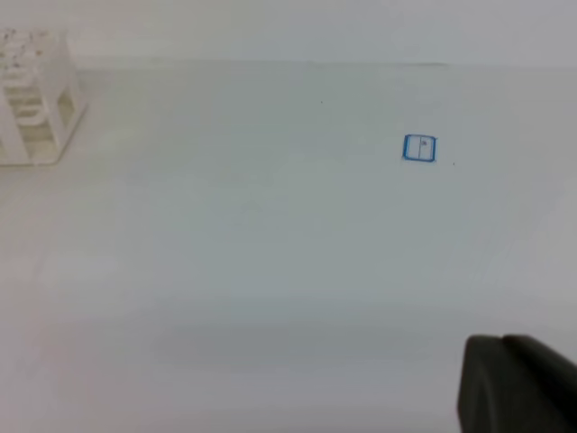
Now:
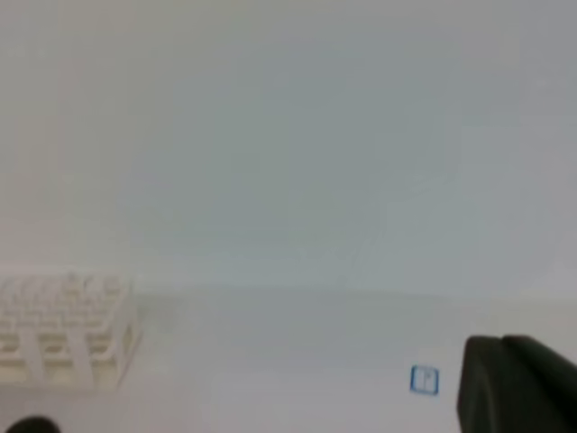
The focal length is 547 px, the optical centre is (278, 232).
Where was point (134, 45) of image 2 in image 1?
out of view
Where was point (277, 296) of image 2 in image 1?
[248, 70]
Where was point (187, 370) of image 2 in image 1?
[142, 143]
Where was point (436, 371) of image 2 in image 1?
[433, 138]
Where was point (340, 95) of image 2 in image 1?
out of view
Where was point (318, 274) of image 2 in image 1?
[297, 42]
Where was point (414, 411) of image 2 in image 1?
[407, 179]
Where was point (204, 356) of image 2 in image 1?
[162, 130]
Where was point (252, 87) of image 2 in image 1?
out of view
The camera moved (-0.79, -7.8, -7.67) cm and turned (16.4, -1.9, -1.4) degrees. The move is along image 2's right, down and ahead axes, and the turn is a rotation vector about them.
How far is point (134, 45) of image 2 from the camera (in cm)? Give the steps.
In image 1: out of view, so can't triangulate
Depth by eye ~ 56.3 cm
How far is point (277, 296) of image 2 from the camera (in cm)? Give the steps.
In image 1: (248, 70)
Lens distortion: small
With the camera's turn undone = (248, 70) rotated by (-16.4, 1.9, 1.4) degrees = (269, 231)
Disparity in y = 231 - 296 = -65 px
Pixels from centre = 231 - 232 = -1 px
Depth = (focal length * move down - pixels from centre * move ahead) / disparity = (547 * (-7.8) - (-1) * (-7.67)) / (-65) = (-4266.6 - 7.67) / (-65) = -4274.27 / (-65) = 65.8 cm
